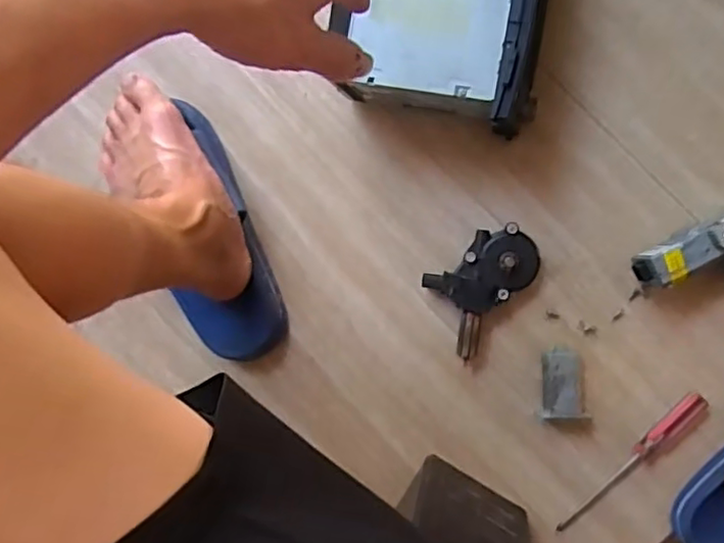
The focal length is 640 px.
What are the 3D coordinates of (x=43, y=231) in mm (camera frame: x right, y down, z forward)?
(-177, -23, 374)

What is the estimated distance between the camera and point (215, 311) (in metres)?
0.672

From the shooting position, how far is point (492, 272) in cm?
62.6

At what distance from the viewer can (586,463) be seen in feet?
2.141

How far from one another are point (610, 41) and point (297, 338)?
437 mm

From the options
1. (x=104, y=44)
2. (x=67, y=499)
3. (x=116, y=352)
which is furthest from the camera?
(x=116, y=352)

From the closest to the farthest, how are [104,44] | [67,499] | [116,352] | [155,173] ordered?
[104,44]
[67,499]
[155,173]
[116,352]

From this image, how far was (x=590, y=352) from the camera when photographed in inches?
25.26

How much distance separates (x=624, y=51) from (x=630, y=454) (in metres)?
0.403

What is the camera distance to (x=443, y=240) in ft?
2.155

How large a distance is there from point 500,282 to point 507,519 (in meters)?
0.229

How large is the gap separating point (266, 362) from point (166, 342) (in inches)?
4.31

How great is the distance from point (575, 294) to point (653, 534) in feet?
0.843

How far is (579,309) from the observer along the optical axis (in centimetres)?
63.8

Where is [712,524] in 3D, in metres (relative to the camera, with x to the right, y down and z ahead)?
(0.337, 0.243, 0.603)

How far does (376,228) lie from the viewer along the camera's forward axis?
674mm

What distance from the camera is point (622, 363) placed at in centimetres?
64.0

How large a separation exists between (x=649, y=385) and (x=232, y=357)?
1.414 ft

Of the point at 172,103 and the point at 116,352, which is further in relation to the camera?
the point at 116,352

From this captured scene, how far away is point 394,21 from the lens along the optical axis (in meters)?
0.540

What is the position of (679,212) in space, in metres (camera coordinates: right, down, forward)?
(0.315, -0.058, 0.612)

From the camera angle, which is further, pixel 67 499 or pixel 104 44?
pixel 67 499

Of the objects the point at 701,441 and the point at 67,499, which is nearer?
the point at 67,499
